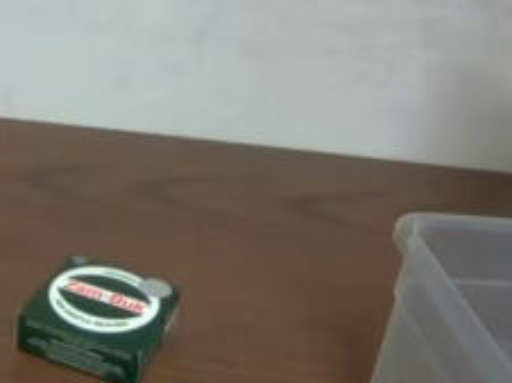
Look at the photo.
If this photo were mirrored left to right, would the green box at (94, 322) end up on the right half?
Yes.

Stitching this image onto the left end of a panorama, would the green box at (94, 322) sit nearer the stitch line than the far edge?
No.

